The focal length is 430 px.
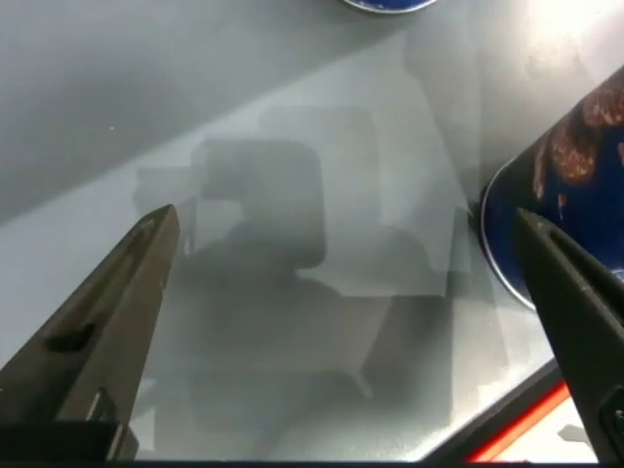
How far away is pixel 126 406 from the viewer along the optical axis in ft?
0.297

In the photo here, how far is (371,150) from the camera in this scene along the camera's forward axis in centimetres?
16.3

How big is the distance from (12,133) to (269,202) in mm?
99

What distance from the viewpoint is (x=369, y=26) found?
0.180 m

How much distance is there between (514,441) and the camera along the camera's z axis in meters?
0.137

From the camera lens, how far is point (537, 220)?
4.47 inches

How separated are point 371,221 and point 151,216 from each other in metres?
0.075

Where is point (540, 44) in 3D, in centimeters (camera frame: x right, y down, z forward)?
(9.8, -8.1, 18.3)

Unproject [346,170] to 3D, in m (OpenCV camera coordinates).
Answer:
(0.013, -0.023, 0.160)

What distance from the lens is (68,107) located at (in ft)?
0.530

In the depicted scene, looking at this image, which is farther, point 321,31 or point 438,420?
point 321,31

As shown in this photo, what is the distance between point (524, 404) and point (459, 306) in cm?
3.8

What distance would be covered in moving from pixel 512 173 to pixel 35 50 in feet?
0.608

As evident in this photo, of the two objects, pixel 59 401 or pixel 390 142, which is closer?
pixel 59 401

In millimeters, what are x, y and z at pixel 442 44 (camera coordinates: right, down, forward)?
(55, -79, 180)

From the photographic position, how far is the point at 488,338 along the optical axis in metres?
0.143

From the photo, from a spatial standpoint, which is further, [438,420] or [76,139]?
[76,139]

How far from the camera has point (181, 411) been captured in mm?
131

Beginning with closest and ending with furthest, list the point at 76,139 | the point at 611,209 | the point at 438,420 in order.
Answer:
the point at 611,209, the point at 438,420, the point at 76,139

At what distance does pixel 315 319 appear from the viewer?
0.142 m

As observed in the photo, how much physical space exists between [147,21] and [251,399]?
15.3 cm

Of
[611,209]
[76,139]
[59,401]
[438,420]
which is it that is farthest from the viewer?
[76,139]

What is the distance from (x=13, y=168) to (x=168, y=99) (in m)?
0.060
